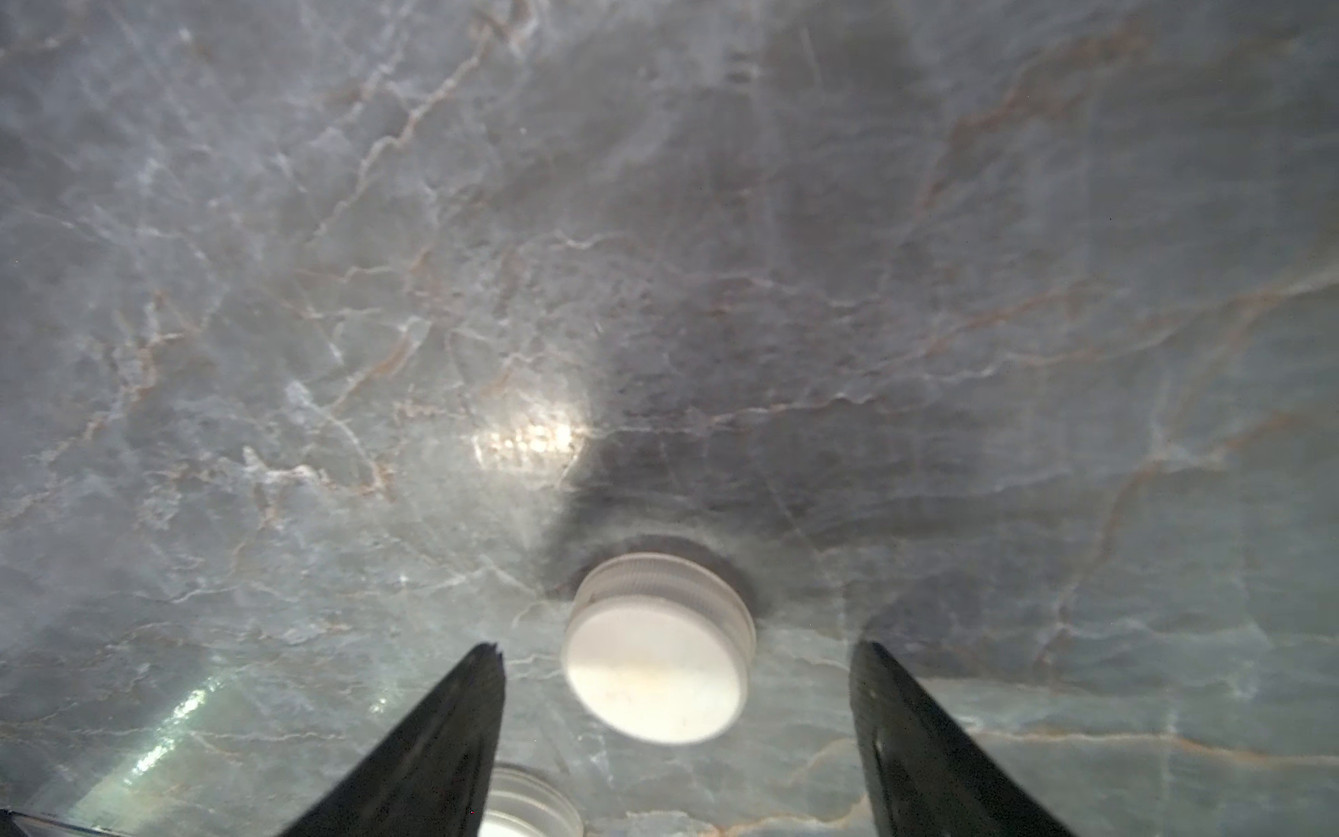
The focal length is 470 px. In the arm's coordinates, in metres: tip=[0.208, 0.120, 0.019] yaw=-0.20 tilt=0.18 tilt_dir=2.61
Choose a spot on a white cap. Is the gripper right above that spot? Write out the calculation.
White cap: pixel (657, 646)
Where the gripper would land: (676, 674)
Error right in the image ≈ -0.003 m
Error up in the image ≈ 0.009 m
Image right, in the arm's axes = (cos(yaw), sin(yaw)) = (cos(-0.20), sin(-0.20)) = (0.980, -0.199)
Image up, in the arm's axes = (-sin(yaw), cos(yaw)) = (0.199, 0.980)
Move = error right · image right + error up · image up = -0.003 · (0.980, -0.199) + 0.009 · (0.199, 0.980) = (-0.001, 0.009) m
Goal = tip + move = (0.208, 0.120) + (-0.001, 0.009) = (0.207, 0.129) m
Length of the move = √((-0.001)² + 0.009²) = 0.009 m
Lined up (within 0.02 m)? 0.009 < 0.02, so yes
